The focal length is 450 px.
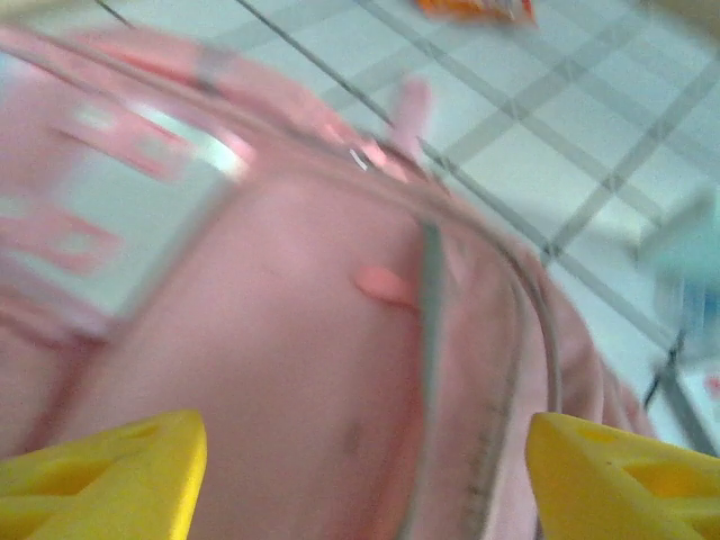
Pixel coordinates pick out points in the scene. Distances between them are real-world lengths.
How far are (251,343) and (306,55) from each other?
29.8 centimetres

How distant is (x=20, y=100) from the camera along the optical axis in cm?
23.1

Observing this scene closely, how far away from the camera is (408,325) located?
0.193 metres

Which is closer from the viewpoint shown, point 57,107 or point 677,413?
point 57,107

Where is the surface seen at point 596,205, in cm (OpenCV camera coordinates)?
(18.6, -5.2, 34.4)

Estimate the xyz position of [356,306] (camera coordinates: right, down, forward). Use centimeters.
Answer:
(-0.1, 1.4, 19.0)

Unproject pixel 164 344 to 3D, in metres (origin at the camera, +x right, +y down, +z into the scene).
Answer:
(-0.075, 0.028, 0.172)

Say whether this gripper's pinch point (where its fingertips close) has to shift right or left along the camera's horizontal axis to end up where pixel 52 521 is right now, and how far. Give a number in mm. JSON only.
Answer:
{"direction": "left", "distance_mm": 40}

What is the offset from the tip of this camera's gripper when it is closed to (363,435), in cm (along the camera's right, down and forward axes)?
(0.1, 2.8, 7.6)

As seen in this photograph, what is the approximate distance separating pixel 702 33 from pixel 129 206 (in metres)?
0.639

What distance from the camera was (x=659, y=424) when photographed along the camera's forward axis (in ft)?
0.857

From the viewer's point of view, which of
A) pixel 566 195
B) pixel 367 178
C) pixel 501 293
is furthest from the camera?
pixel 566 195

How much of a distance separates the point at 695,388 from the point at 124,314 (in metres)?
0.316

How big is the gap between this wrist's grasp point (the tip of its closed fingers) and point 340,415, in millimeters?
85

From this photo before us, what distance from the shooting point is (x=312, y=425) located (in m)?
0.170

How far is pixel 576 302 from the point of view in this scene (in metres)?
0.296

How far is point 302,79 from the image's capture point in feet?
1.188

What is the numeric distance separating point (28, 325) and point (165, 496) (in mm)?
137

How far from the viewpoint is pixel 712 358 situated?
0.929 ft

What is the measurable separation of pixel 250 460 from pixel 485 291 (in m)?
0.117

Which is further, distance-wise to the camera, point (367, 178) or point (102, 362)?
point (367, 178)

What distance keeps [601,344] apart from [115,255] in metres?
0.282

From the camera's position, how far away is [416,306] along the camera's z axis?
0.632 ft

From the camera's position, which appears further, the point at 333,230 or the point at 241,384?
the point at 333,230

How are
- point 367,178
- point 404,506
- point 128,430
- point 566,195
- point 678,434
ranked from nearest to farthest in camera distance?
point 128,430 < point 404,506 < point 367,178 < point 678,434 < point 566,195

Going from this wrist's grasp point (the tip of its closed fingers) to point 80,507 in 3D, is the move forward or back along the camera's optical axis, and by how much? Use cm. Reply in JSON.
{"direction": "back", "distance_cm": 3.6}

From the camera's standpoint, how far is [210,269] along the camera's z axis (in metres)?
0.189
